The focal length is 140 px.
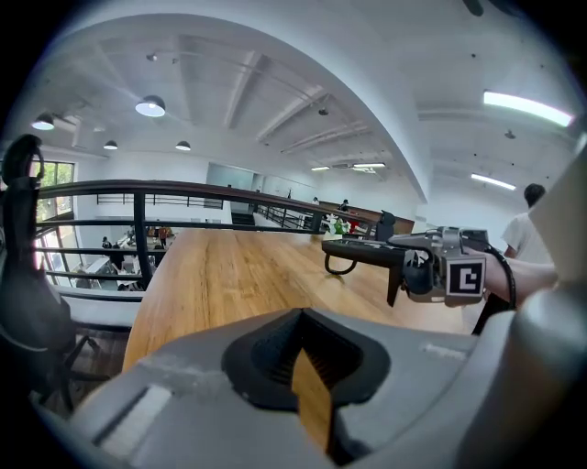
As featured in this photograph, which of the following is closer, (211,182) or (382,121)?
(382,121)

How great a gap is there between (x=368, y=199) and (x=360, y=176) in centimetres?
101.7

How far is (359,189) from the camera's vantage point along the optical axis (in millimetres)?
5077

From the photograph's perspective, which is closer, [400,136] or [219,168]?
[400,136]

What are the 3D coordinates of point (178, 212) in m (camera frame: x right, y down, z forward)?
(-4.384, -0.975, 4.217)

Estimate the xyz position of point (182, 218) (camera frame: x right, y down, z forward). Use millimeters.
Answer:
(-4076, -705, 4122)

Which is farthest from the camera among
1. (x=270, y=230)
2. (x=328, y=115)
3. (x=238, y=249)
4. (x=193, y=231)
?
(x=328, y=115)

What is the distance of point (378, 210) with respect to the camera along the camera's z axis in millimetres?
4635

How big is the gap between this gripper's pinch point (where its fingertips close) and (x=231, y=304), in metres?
0.217

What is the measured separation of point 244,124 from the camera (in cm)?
422.6

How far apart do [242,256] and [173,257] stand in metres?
0.225

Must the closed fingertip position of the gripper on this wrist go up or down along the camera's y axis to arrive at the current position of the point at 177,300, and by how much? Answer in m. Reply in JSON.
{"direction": "down", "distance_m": 0.072}

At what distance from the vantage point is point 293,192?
5.900m

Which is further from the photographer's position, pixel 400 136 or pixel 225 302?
pixel 400 136

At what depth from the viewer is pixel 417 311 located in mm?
326

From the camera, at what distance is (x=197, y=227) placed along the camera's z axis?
68.9cm

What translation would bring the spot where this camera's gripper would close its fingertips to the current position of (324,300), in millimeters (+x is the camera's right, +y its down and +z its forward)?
(64, 108, 223)

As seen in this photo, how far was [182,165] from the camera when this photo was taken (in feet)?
13.479

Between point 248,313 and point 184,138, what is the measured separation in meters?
6.670

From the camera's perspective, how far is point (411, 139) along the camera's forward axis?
1.675 m

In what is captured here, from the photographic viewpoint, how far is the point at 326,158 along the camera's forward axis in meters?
5.275

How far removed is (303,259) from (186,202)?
21.047ft

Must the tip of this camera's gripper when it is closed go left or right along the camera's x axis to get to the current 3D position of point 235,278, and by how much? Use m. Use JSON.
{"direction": "left", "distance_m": 0.168}

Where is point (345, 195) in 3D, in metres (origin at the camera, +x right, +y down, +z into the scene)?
(2.060, -1.787, 5.489)

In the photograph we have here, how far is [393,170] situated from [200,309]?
6034mm

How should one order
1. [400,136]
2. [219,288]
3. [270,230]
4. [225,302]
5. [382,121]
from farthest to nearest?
1. [400,136]
2. [382,121]
3. [270,230]
4. [219,288]
5. [225,302]

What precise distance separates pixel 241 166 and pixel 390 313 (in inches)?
257.18
